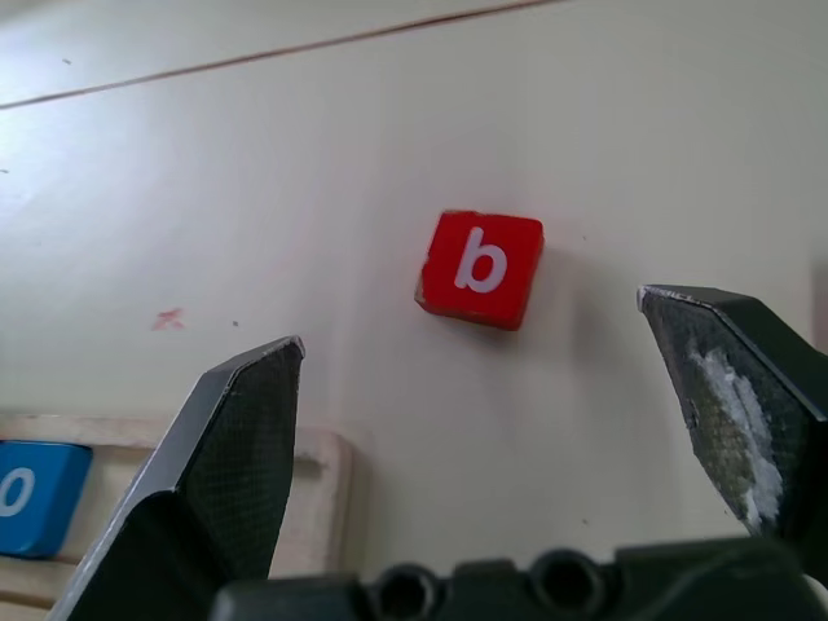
1. To stop the blue block located at (42,472) from being pushed sideways into the red block located at (479,271), which side of the blue block located at (42,472) should a stopper go on, right or left, as the camera sees it?
A: right
B: left
A: right
2. Pulling a string tight with the red block located at (479,271) as the anchor and the blue block located at (42,472) as the far end, which way does it stretch in the image, left or right?
A: right
B: left
B: left
3. With image rows numbered from the top starting at zero, is the row number of the red block located at (479,271) larger than that of the blue block located at (42,472)?
A: yes
B: no
B: no
